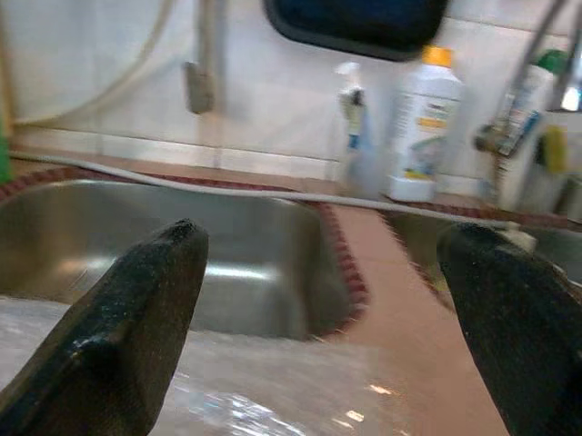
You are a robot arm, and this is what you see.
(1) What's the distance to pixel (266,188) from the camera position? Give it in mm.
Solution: 552mm.
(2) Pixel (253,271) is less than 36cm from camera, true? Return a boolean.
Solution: False
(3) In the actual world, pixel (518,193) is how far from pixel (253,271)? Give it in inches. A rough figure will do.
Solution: 18in.
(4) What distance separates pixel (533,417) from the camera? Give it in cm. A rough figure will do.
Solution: 7cm.
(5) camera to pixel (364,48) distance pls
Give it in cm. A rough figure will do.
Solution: 54cm.
